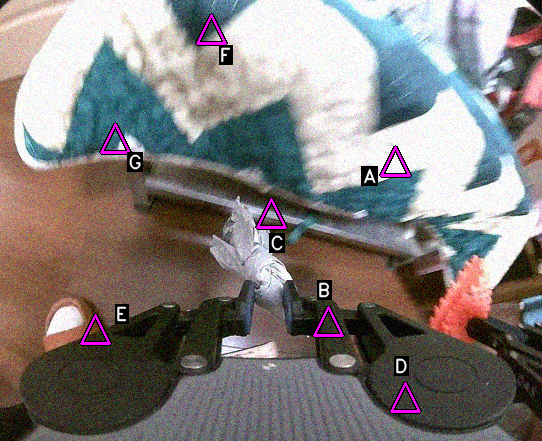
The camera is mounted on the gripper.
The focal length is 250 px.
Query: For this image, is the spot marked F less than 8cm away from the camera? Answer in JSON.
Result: {"value": false}
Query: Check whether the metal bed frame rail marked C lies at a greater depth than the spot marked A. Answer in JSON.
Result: {"value": true}
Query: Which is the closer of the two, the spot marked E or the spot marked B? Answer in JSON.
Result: {"value": "spot marked B"}
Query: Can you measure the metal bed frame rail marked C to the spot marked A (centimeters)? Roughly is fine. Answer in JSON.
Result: {"value_cm": 22}
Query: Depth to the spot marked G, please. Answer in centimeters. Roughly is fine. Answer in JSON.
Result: {"value_cm": 21}
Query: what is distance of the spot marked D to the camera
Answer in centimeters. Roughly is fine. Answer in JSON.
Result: {"value_cm": 4}
